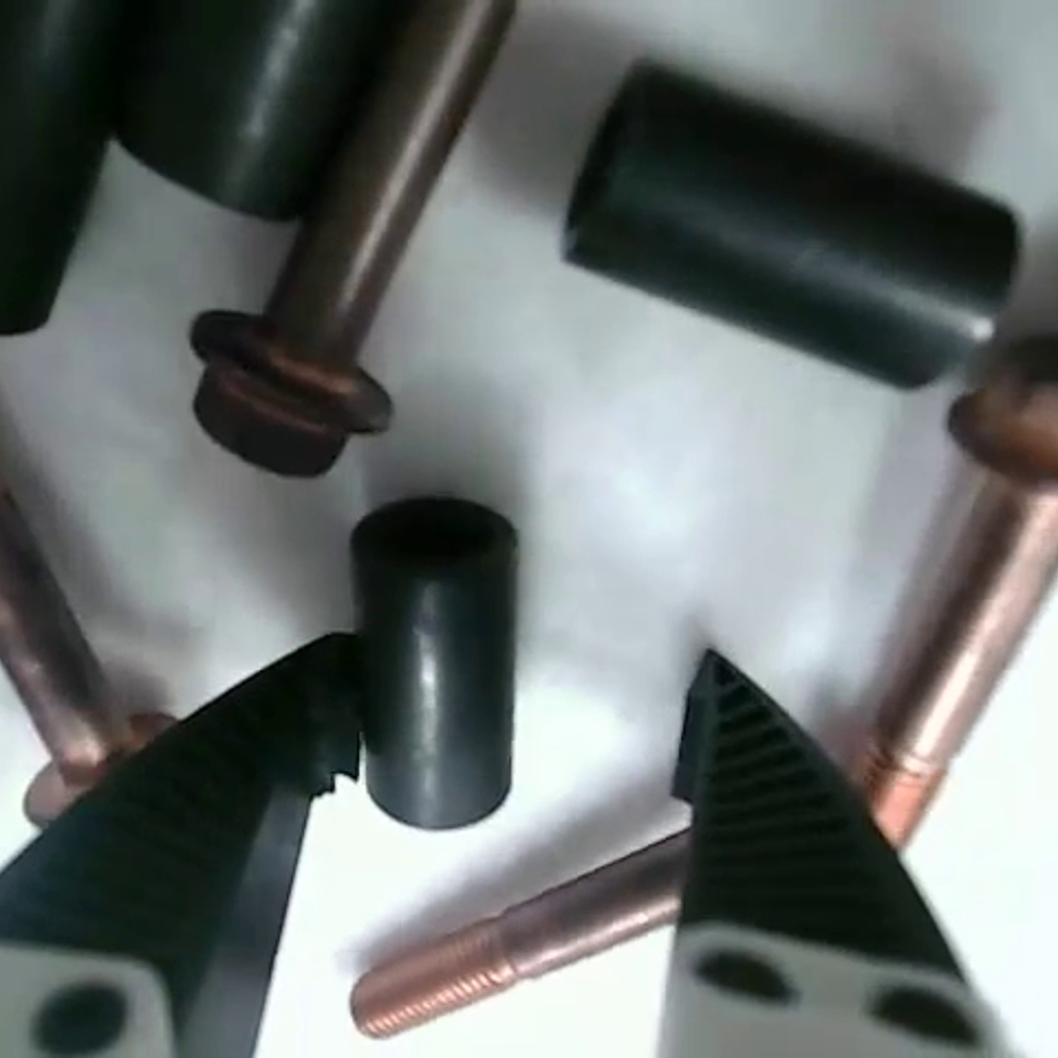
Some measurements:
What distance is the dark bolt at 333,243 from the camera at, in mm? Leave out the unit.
98
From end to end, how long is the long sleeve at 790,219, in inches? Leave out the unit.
1.7
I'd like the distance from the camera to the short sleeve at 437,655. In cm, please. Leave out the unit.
11.9
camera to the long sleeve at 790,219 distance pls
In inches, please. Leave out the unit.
3.6
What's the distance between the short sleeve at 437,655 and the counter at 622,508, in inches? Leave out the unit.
1.2
